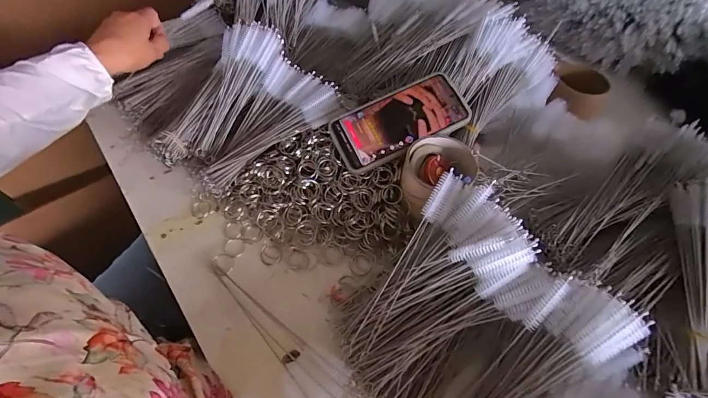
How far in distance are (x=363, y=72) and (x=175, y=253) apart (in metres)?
0.348

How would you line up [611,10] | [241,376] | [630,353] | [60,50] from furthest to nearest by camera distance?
[611,10]
[60,50]
[241,376]
[630,353]

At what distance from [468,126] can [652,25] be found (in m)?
0.375

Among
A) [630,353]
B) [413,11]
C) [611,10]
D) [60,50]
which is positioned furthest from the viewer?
[611,10]

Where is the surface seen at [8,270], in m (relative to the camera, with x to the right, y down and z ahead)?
(-0.218, 0.045, 0.219)

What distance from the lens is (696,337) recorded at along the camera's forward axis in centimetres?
32.1

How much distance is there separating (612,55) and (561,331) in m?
0.531

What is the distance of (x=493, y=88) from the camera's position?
1.532ft

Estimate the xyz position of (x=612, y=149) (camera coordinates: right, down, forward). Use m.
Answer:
(0.314, -0.061, 0.423)

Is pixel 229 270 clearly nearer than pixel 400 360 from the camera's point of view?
No

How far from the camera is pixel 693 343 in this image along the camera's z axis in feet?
1.055

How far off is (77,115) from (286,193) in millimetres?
292

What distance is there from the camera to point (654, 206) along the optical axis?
37.3cm

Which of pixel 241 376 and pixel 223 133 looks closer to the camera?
pixel 241 376

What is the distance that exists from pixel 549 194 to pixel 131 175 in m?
0.527

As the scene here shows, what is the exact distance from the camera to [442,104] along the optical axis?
42.7 cm

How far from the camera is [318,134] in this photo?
449 mm

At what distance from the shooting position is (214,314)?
1.204 feet

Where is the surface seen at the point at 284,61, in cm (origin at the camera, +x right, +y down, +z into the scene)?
(-9.8, -19.3, 49.1)

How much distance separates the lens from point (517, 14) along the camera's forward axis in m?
0.427

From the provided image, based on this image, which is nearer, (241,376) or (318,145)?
(241,376)

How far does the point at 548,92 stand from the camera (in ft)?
1.624

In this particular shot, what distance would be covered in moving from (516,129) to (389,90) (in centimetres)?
19.3
